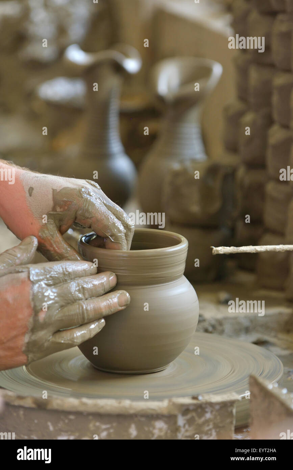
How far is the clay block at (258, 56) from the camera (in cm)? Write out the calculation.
Opposite edges: (247, 54), (271, 54)
True span: about 14.4 cm
Span in the image = 271 - 247 = 24 px
Focal length: about 590 px
Distance from the camera = focal length * true span / span in the image = 590 * 14.4 / 24 = 354.0 cm
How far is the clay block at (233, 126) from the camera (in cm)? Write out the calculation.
Opposite edges: (238, 100), (226, 150)
True span: about 36.0 cm
Span in the image = sqrt((238 - 226)^2 + (150 - 100)^2) = 51 px
Distance from the camera = focal length * true span / span in the image = 590 * 36.0 / 51 = 416.5 cm
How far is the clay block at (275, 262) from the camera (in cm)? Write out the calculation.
Opposite edges: (277, 235), (269, 289)
True span: about 32.4 cm
Span in the image = sqrt((277 - 269)^2 + (289 - 235)^2) = 55 px
Distance from the camera = focal length * true span / span in the image = 590 * 32.4 / 55 = 347.6 cm
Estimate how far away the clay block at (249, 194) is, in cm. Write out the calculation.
Opposite edges: (253, 168), (248, 222)
True span: about 34.3 cm
Span in the image = sqrt((253 - 248)^2 + (222 - 168)^2) = 54 px
Distance from the camera = focal length * true span / span in the image = 590 * 34.3 / 54 = 374.8 cm
